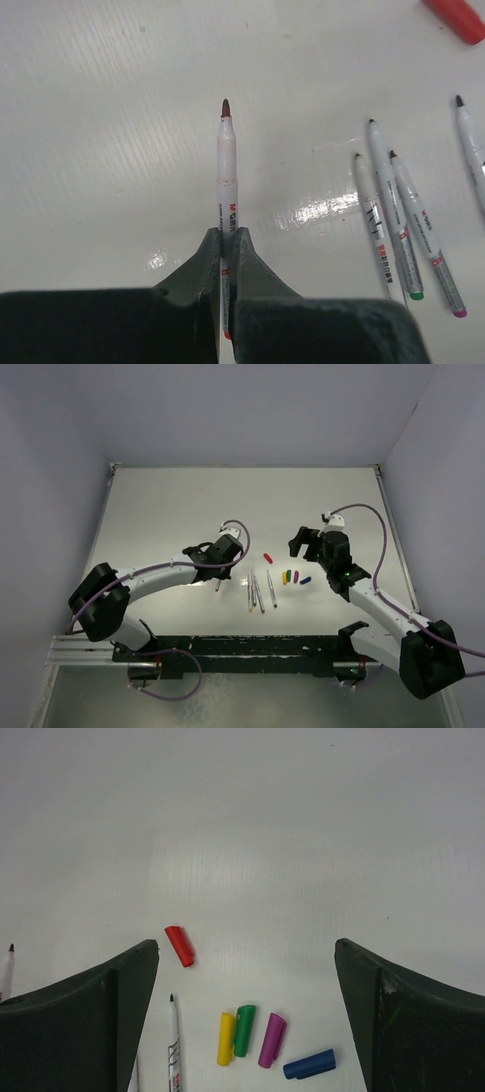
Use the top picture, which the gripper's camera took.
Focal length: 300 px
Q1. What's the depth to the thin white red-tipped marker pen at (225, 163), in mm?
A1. 125 mm

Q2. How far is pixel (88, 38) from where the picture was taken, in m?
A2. 0.170 m

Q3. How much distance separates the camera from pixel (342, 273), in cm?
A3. 20.4 cm

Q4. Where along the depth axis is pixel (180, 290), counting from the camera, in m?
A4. 0.076 m

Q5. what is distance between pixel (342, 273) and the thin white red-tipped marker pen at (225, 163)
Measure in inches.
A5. 5.1 in

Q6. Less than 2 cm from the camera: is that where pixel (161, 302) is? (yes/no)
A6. no

